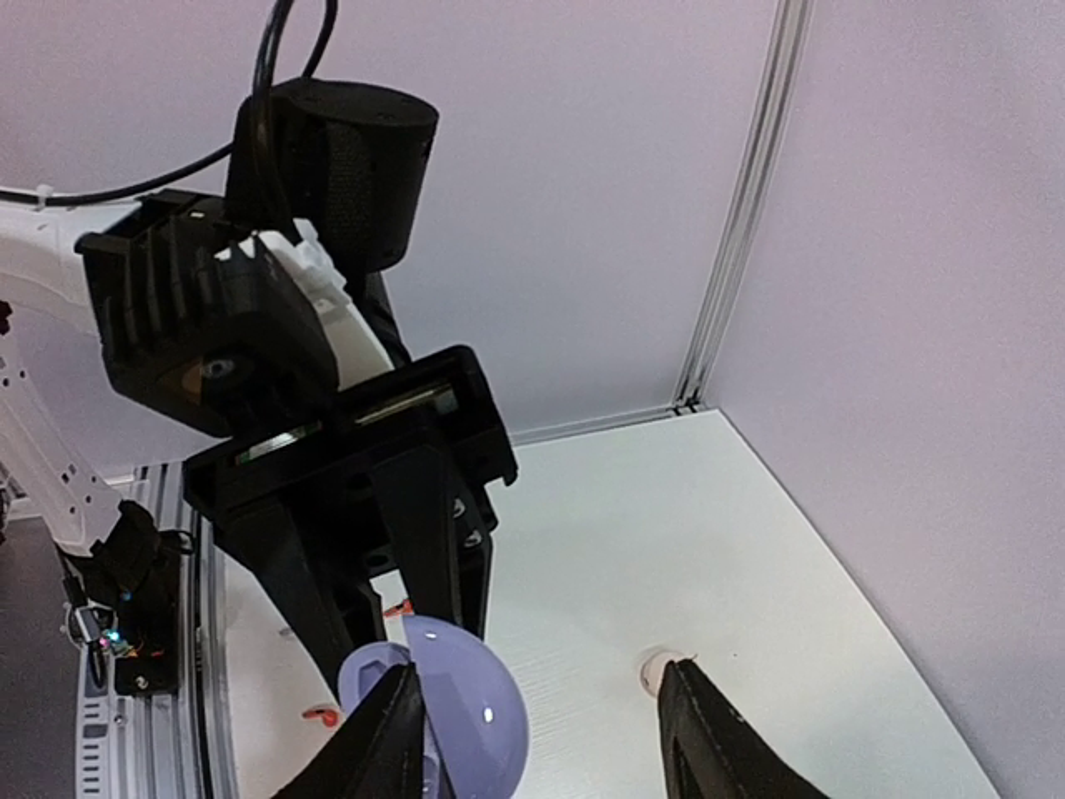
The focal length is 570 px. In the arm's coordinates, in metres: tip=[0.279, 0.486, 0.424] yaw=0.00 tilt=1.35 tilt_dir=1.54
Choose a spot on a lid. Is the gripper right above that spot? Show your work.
Lid: pixel (471, 708)
Where the gripper would land: below the image
Error right in the image ≈ -0.013 m
Error up in the image ≈ 0.004 m
Image right, in the arm's axes = (cos(yaw), sin(yaw)) = (cos(0.00), sin(0.00)) = (1.000, 0.000)
Image up, in the arm's axes = (-sin(yaw), cos(yaw)) = (0.000, 1.000)
Move = error right * image right + error up * image up = -0.013 * (1.000, 0.000) + 0.004 * (0.000, 1.000) = (-0.013, 0.004) m
Goal = tip + move = (0.279, 0.486) + (-0.013, 0.004) = (0.266, 0.490) m
Distance to move = sqrt((-0.013)^2 + 0.004^2) = 0.014 m
Lined up (within 0.02 m)? 0.014 < 0.02, so yes
